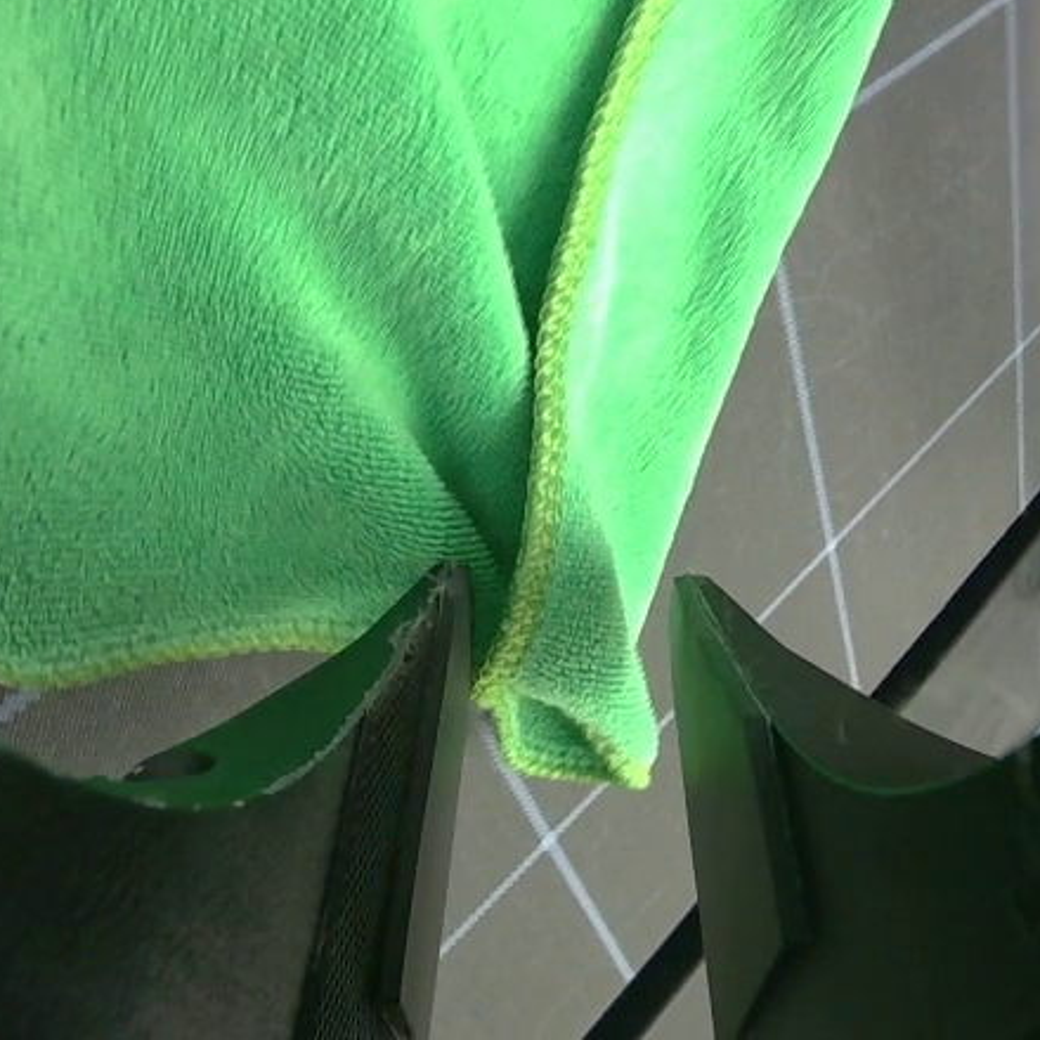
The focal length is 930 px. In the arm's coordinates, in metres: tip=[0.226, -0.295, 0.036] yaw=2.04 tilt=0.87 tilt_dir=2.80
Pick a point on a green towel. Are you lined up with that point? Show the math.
Green towel: at (301, 254)
Spot straight below the gripper: (551, 581)
Error right in the picture ~ -0.034 m
Error up in the picture ~ 0.054 m
Picture right, in the arm's axes = (cos(yaw), sin(yaw)) = (cos(2.04), sin(2.04)) = (-0.452, 0.892)
Picture up, in the arm's axes = (-sin(yaw), cos(yaw)) = (-0.892, -0.452)
Move = error right * picture right + error up * picture up = -0.034 * (-0.452, 0.892) + 0.054 * (-0.892, -0.452) = (-0.033, -0.055) m
Target = tip + move = (0.226, -0.295) + (-0.033, -0.055) = (0.193, -0.350) m
Length of the move = sqrt((-0.033)**2 + (-0.055)**2) = 0.064 m
Lined up (within 0.02 m)? 0.064 >= 0.02, so no
